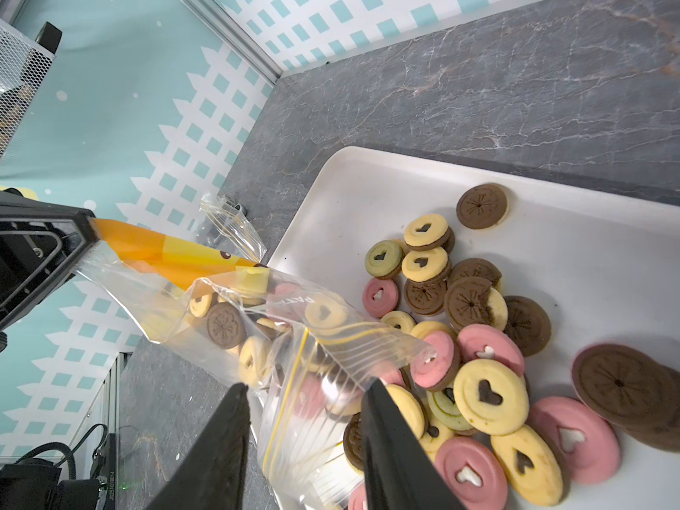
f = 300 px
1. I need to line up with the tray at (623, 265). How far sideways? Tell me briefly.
0.159 m right, approximately.
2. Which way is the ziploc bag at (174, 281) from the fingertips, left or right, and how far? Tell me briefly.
That's 0.071 m left.
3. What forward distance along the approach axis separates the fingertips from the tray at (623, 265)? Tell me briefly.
0.064 m forward.
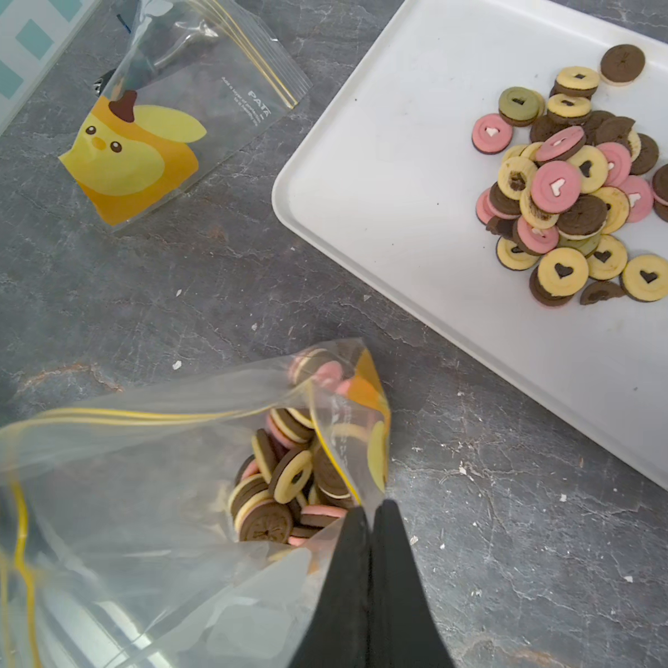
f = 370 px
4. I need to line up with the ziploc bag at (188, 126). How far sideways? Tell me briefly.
0.152 m left, approximately.
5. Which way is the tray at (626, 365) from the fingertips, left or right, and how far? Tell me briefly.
That's 0.175 m right.
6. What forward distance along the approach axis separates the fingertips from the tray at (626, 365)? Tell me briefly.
0.154 m forward.
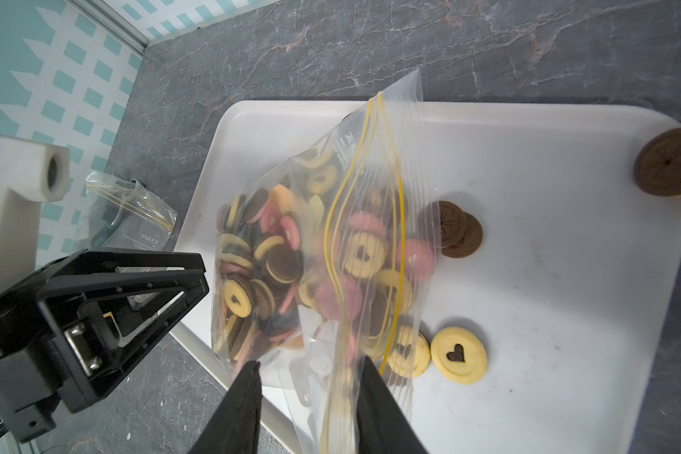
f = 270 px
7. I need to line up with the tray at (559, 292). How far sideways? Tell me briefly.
0.147 m right, approximately.
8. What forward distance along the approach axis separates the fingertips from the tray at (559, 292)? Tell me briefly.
0.061 m forward.
